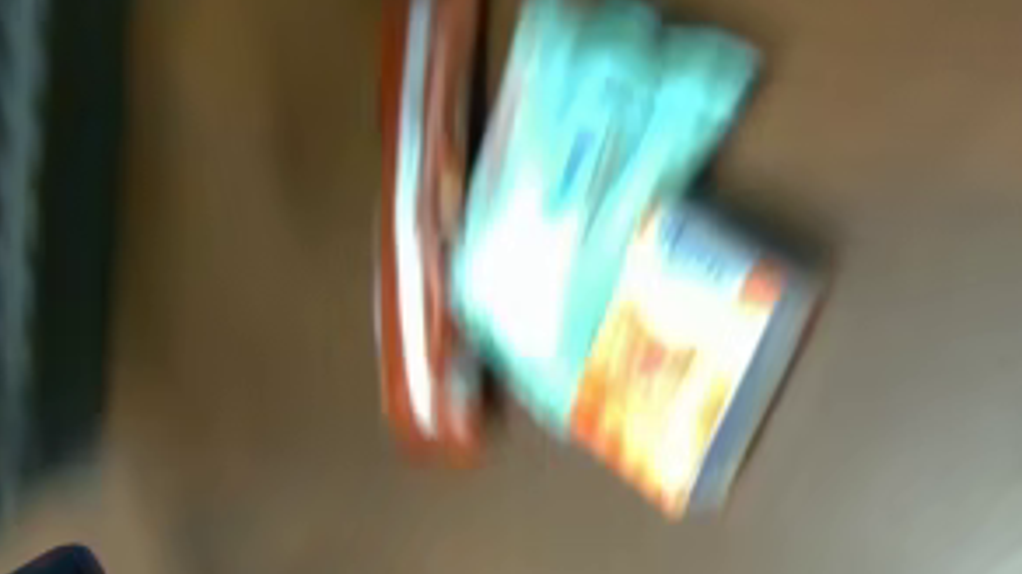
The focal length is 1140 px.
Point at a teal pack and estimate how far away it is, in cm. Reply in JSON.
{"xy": [628, 85], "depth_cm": 32.8}
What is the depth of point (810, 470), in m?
0.34
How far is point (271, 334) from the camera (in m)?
0.50
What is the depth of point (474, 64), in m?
0.41
